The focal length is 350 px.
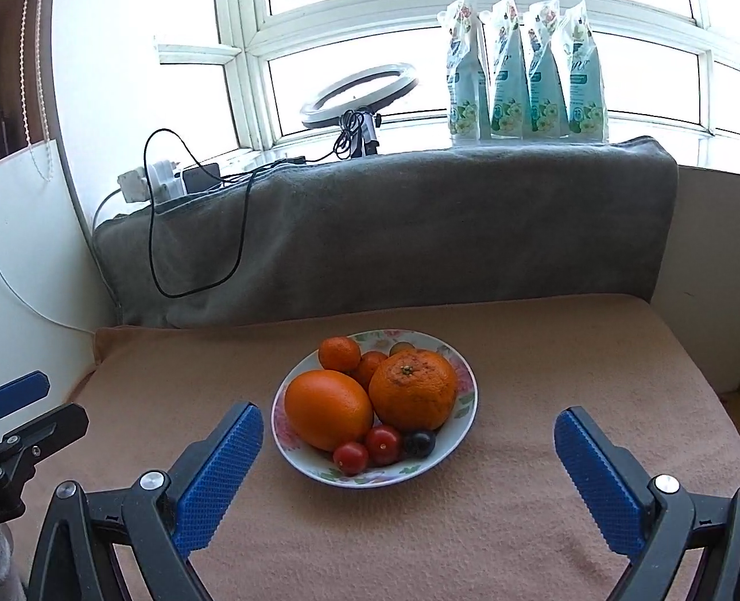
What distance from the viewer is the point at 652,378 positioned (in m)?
0.258

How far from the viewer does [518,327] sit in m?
0.366

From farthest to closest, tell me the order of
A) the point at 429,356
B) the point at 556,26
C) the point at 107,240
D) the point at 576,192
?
1. the point at 107,240
2. the point at 556,26
3. the point at 576,192
4. the point at 429,356

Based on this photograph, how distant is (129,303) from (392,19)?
992 mm

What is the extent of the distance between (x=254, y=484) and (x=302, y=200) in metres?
0.282

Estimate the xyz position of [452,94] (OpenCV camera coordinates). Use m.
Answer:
(0.116, -0.309, 0.454)

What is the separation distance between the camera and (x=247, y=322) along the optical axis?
45.4 cm

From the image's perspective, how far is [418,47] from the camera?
2.946ft

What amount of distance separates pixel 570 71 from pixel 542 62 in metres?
0.055

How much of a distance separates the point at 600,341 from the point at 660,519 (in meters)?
0.329

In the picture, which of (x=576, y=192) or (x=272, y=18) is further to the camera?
(x=272, y=18)

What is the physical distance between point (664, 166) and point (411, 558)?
17.55 inches

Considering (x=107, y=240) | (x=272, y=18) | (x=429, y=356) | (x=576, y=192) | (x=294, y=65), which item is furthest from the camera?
(x=294, y=65)

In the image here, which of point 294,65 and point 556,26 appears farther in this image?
point 294,65

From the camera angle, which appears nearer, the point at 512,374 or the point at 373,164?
the point at 512,374

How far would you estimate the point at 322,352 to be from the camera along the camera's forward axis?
1.024 ft

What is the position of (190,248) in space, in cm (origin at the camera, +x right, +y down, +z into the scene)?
(-23.2, -6.6, 40.9)

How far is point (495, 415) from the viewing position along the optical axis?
11.11 inches

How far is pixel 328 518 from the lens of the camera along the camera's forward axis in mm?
230

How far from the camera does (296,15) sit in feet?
2.694

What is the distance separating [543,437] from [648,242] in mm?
268

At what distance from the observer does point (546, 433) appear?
9.88 inches

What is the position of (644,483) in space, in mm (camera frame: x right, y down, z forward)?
(64, 44, 57)
